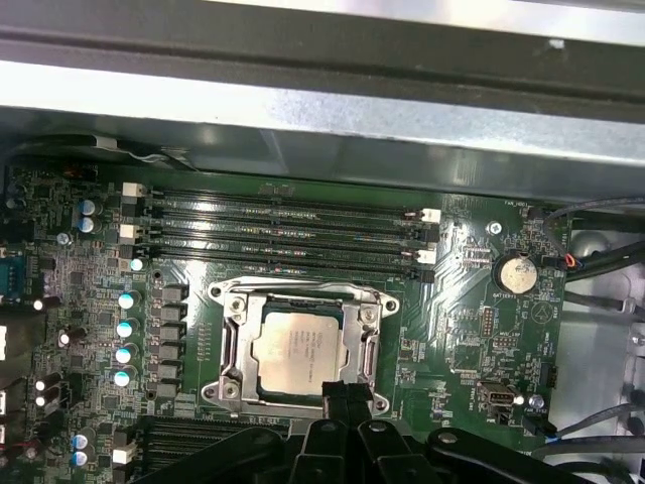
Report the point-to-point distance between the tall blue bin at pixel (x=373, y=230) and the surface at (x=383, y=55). This image doesn't seem to have a tall blue bin in it.
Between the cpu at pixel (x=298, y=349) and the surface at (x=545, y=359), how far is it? About 14.1 cm
